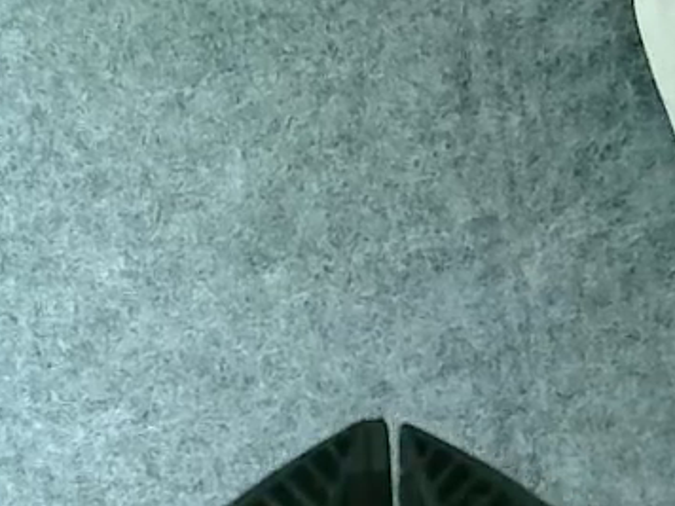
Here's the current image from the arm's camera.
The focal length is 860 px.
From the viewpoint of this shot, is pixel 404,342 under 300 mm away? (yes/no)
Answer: yes
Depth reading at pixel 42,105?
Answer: The depth is 219 mm.
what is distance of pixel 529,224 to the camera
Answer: Its depth is about 188 mm.
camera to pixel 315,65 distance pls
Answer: I'd estimate 198 mm.
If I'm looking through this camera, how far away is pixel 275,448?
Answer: Roughly 218 mm.
